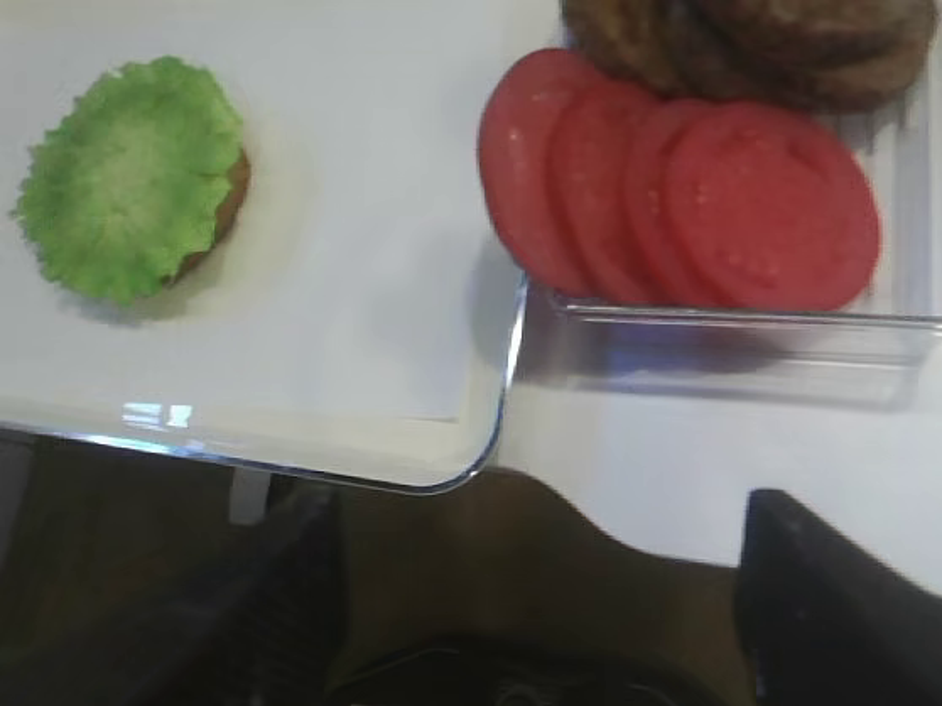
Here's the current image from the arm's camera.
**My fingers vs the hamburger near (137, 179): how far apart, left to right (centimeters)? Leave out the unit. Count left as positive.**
18

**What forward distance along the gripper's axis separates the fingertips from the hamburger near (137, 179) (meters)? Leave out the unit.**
0.27

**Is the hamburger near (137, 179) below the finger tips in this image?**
no

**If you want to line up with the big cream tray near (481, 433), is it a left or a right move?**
left

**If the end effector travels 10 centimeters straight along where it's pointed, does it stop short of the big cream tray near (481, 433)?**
yes

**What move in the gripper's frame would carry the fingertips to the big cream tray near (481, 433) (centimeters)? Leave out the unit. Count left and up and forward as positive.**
[2, -7, 18]

